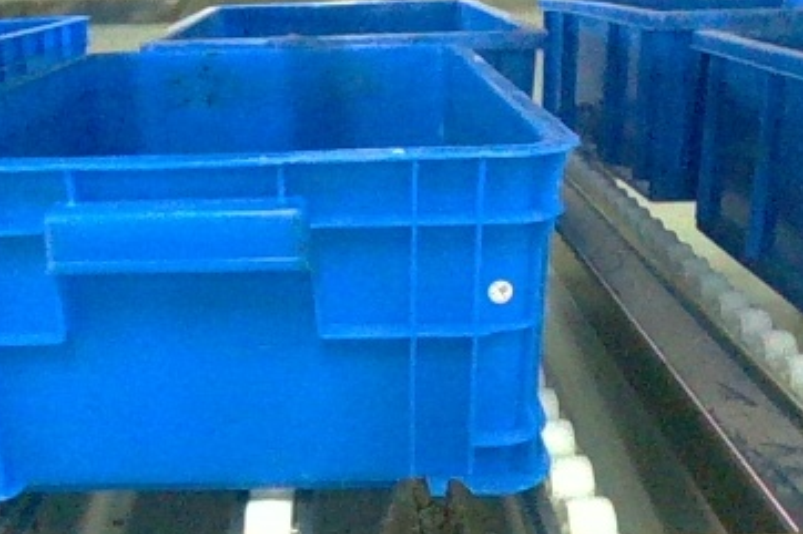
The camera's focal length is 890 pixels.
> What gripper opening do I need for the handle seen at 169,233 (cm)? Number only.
2.9
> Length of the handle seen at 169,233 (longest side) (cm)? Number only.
10.2
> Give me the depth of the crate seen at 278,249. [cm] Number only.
34.9
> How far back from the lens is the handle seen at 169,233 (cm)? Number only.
34.8
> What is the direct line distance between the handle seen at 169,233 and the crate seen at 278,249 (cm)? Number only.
4.3
